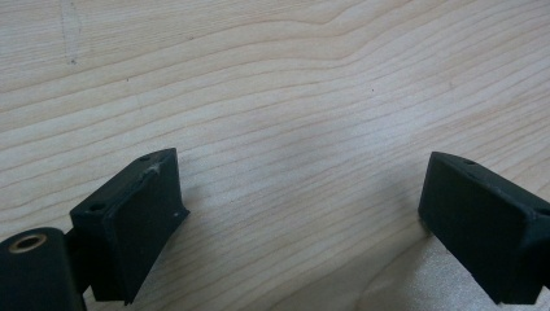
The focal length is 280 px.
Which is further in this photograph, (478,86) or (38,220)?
(478,86)

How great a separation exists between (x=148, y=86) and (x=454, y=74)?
142 millimetres

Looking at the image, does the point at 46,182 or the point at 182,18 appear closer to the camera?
the point at 46,182

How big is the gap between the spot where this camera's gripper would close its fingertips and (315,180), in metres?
0.008

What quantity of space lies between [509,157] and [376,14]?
0.09 m

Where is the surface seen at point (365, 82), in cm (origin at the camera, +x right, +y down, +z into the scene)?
(4.1, -3.4, 12.9)

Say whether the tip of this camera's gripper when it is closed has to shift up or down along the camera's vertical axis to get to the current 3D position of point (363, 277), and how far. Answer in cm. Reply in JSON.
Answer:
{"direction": "down", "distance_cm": 3.4}

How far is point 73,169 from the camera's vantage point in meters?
0.11

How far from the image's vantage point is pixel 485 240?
6.8 cm

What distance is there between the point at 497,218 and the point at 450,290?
43 mm

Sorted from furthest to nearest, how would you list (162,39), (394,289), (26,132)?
(162,39) > (26,132) > (394,289)

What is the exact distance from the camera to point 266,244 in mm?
100

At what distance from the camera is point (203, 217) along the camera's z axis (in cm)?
10.4

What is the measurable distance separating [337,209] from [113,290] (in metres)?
0.07

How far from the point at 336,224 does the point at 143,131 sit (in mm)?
87

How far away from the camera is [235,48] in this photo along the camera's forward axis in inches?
5.43

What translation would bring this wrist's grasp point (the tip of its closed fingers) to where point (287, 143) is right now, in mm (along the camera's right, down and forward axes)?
(-5, -13, 3)

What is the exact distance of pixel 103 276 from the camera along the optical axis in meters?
0.06

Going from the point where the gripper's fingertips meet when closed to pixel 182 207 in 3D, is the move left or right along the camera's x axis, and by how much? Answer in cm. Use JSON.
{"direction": "left", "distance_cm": 4.3}

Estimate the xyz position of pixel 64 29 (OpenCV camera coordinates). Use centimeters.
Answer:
(-10.7, -6.4, 14.2)

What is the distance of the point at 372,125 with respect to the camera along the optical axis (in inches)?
4.72

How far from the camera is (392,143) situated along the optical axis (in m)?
0.12

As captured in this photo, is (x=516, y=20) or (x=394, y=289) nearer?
(x=394, y=289)

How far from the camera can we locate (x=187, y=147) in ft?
0.38

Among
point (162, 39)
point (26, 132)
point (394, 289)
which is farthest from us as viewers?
point (162, 39)

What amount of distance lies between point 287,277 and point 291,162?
43mm

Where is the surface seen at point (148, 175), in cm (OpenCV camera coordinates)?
(-3.3, 0.5, 7.3)
